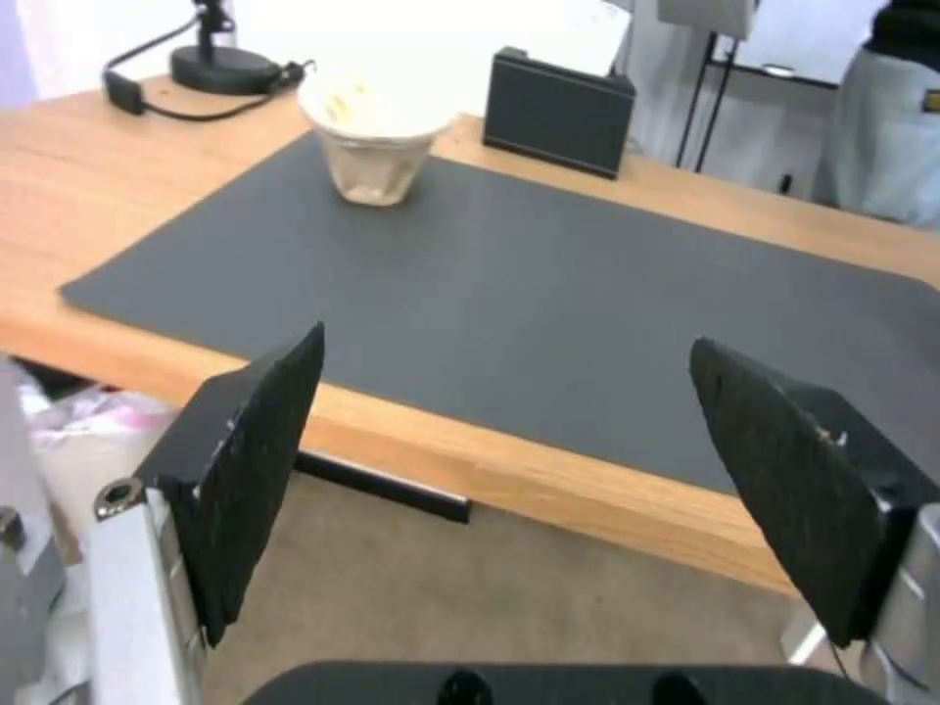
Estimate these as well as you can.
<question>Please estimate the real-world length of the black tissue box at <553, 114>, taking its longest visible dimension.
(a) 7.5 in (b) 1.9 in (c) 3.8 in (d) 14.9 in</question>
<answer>a</answer>
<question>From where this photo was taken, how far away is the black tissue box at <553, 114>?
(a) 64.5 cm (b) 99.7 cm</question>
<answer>a</answer>
